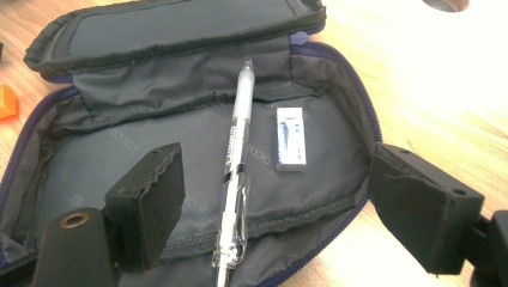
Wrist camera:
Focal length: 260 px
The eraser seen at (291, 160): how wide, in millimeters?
17 millimeters
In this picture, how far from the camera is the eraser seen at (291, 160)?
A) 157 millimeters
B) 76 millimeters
A
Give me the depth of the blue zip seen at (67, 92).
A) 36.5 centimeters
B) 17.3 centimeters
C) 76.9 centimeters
B
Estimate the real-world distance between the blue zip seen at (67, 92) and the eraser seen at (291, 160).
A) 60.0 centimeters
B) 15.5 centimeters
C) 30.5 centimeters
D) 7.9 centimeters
B
